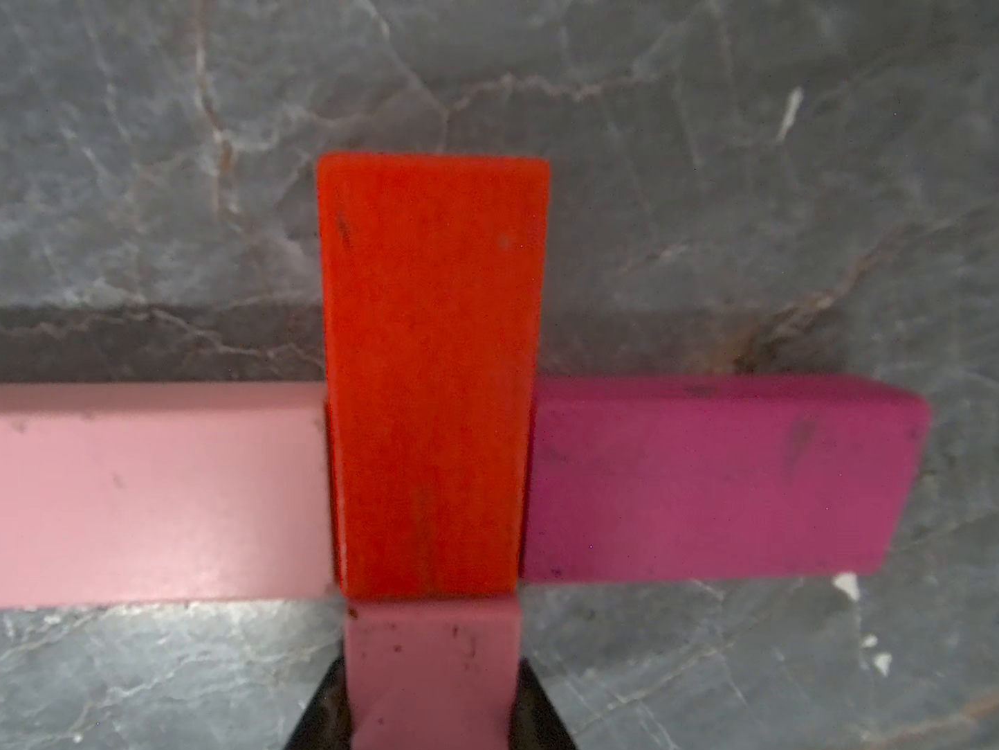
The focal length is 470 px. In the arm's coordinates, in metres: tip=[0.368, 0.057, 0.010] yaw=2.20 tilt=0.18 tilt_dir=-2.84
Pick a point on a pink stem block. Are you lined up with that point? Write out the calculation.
Pink stem block: pixel (434, 720)
Spot straight below the gripper: (439, 682)
Gap right in the image ≈ -0.001 m
Gap up in the image ≈ 0.008 m (measured parallel to the ground, though from here the point appears below the landing spot)
Image right, in the arm's axes = (cos(yaw), sin(yaw)) = (cos(2.20), sin(2.20)) = (-0.589, 0.808)
Image up, in the arm's axes = (-sin(yaw), cos(yaw)) = (-0.808, -0.589)
Move = gap right * image right + gap up * image up = -0.001 * (-0.589, 0.808) + 0.008 * (-0.808, -0.589) = (-0.006, -0.006) m
New position = tip + move = (0.368, 0.057) + (-0.006, -0.006) = (0.362, 0.051) m
Distance to move = sqrt((-0.006)^2 + (-0.006)^2) = 0.008 m
Lined up (within 0.02 m)? 0.008 < 0.02, so yes
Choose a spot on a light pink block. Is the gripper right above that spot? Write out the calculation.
Light pink block: pixel (107, 496)
Spot straight below the gripper: (439, 682)
Gap right in the image ≈ -0.047 m
Gap up in the image ≈ 0.048 m
Image right, in the arm's axes = (cos(yaw), sin(yaw)) = (cos(2.20), sin(2.20)) = (-0.589, 0.808)
Image up, in the arm's axes = (-sin(yaw), cos(yaw)) = (-0.808, -0.589)
Move = gap right * image right + gap up * image up = -0.047 * (-0.589, 0.808) + 0.048 * (-0.808, -0.589) = (-0.011, -0.066) m
New position = tip + move = (0.368, 0.057) + (-0.011, -0.066) = (0.357, -0.009) m
Distance to move = sqrt((-0.011)^2 + (-0.066)^2) = 0.067 m
Lined up (within 0.02 m)? 0.067 >= 0.02, so no
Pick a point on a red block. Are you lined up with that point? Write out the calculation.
Red block: pixel (434, 375)
Spot straight below the gripper: (439, 682)
Gap right in the image ≈ -0.001 m
Gap up in the image ≈ 0.063 m
Image right, in the arm's axes = (cos(yaw), sin(yaw)) = (cos(2.20), sin(2.20)) = (-0.589, 0.808)
Image up, in the arm's axes = (-sin(yaw), cos(yaw)) = (-0.808, -0.589)
Move = gap right * image right + gap up * image up = -0.001 * (-0.589, 0.808) + 0.063 * (-0.808, -0.589) = (-0.050, -0.038) m
New position = tip + move = (0.368, 0.057) + (-0.050, -0.038) = (0.318, 0.019) m
Distance to move = sqrt((-0.050)^2 + (-0.038)^2) = 0.063 m
Lined up (within 0.02 m)? 0.063 >= 0.02, so no
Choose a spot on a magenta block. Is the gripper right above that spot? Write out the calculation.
Magenta block: pixel (717, 476)
Spot straight below the gripper: (439, 682)
Gap right in the image ≈ 0.041 m
Gap up in the image ≈ 0.048 m
Image right, in the arm's axes = (cos(yaw), sin(yaw)) = (cos(2.20), sin(2.20)) = (-0.589, 0.808)
Image up, in the arm's axes = (-sin(yaw), cos(yaw)) = (-0.808, -0.589)
Move = gap right * image right + gap up * image up = 0.041 * (-0.589, 0.808) + 0.048 * (-0.808, -0.589) = (-0.063, 0.005) m
New position = tip + move = (0.368, 0.057) + (-0.063, 0.005) = (0.305, 0.062) m
Distance to move = sqrt((-0.063)^2 + 0.005^2) = 0.063 m
Lined up (within 0.02 m)? 0.063 >= 0.02, so no
